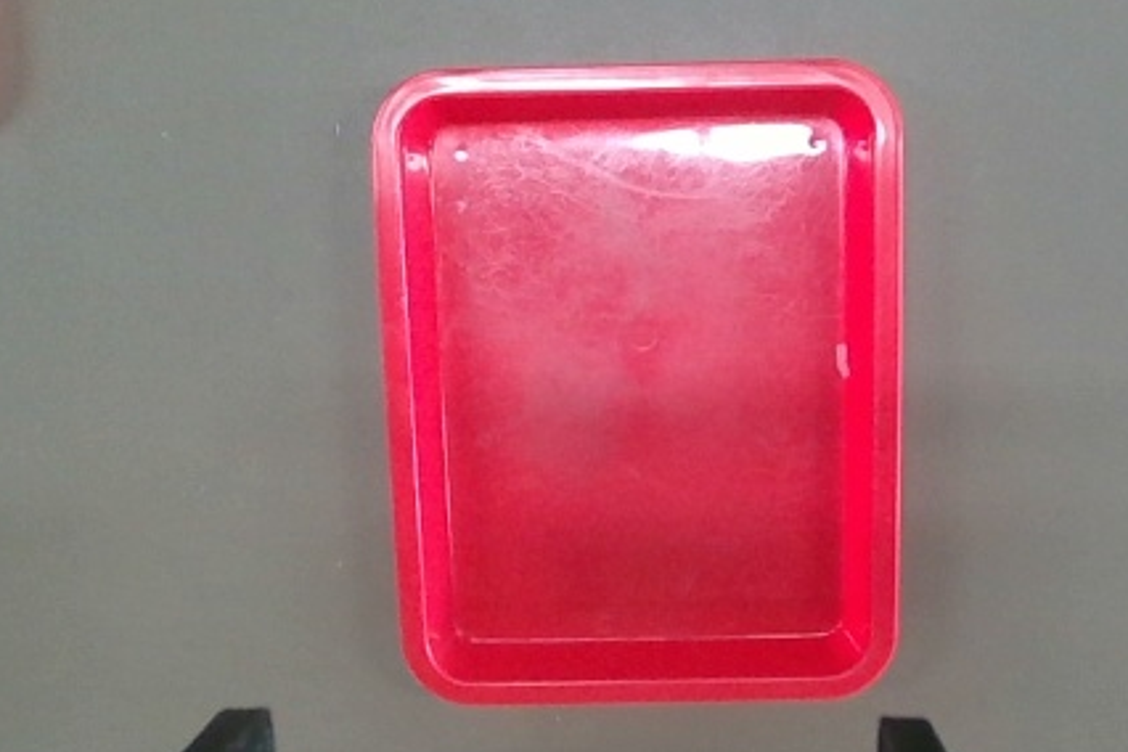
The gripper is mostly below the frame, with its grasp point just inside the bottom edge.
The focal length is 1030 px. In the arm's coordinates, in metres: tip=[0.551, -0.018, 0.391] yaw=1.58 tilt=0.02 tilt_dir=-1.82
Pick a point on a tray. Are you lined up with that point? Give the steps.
Tray: pixel (639, 263)
Where the gripper would land: (644, 396)
Gap right in the picture ≈ -0.002 m
Gap up in the picture ≈ 0.072 m
Picture right, in the arm's axes = (cos(yaw), sin(yaw)) = (cos(1.58), sin(1.58)) = (-0.009, 1.000)
Picture up, in the arm's axes = (-sin(yaw), cos(yaw)) = (-1.000, -0.009)
Move = gap right × picture right + gap up × picture up = -0.002 × (-0.009, 1.000) + 0.072 × (-1.000, -0.009) = (-0.072, -0.003) m
New position = tip + move = (0.551, -0.018) + (-0.072, -0.003) = (0.479, -0.021) m
Length of the move = √((-0.072)² + (-0.003)²) = 0.072 m
Lined up (within 0.02 m)? 0.072 ≥ 0.02, so no
